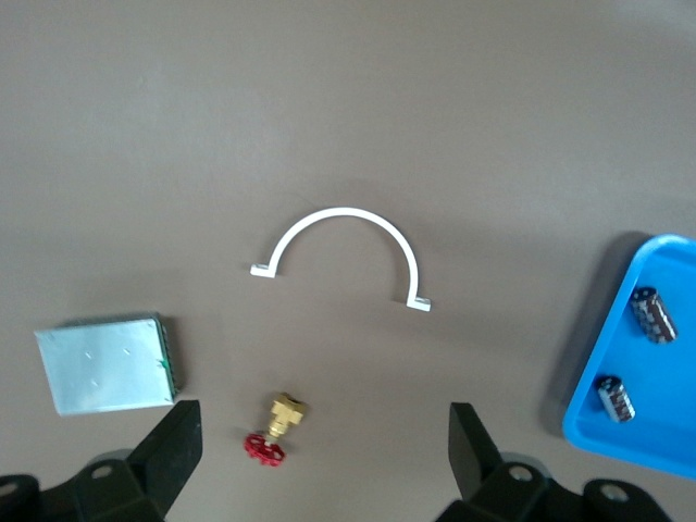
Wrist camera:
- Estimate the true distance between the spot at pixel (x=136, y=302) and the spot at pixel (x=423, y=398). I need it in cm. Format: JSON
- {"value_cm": 35.5}
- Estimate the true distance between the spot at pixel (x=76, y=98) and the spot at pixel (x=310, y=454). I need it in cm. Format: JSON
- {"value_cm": 48.0}
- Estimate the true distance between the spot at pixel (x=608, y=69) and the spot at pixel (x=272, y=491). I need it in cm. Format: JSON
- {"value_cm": 62.3}
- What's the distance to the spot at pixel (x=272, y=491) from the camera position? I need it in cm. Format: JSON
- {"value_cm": 53.2}
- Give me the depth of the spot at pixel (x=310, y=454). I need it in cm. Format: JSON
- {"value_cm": 52.2}
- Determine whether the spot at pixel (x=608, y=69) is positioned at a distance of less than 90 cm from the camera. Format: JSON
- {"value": true}
